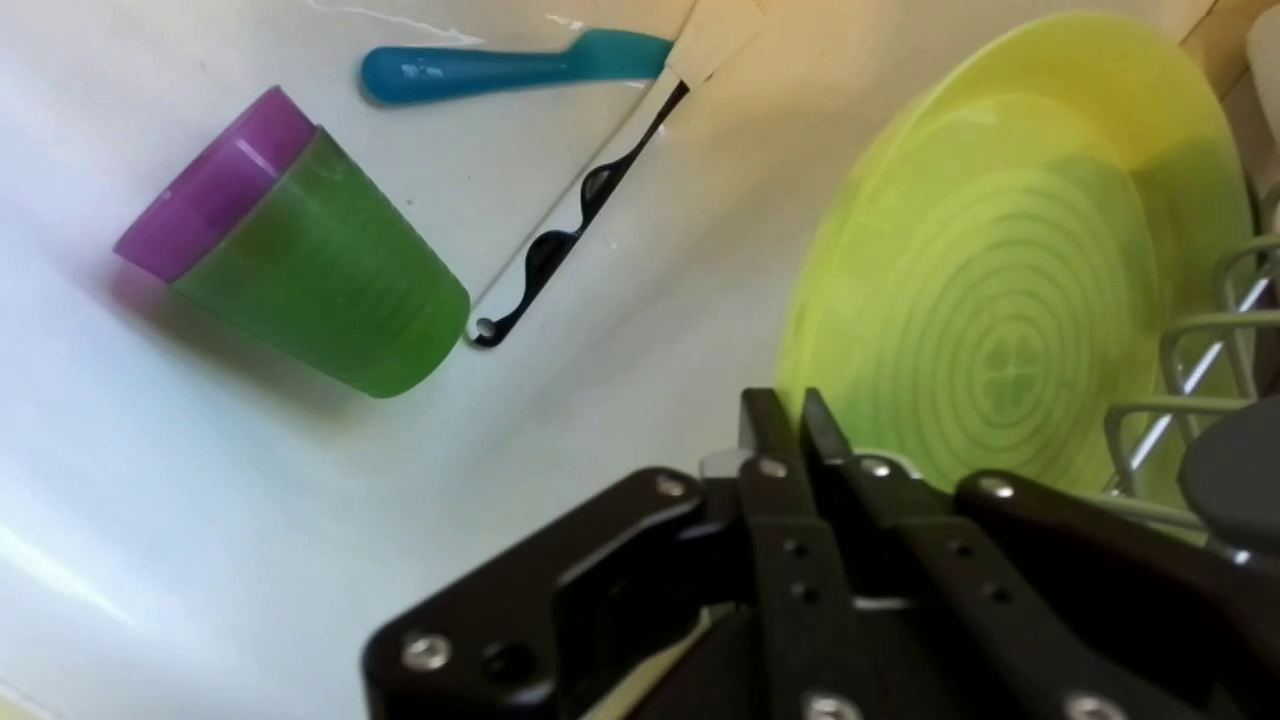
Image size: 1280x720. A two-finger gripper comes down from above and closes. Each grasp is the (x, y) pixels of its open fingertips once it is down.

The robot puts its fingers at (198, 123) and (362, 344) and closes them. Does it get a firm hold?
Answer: No

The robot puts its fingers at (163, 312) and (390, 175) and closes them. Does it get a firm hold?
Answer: Yes

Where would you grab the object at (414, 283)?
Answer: [[225, 348], [383, 168]]

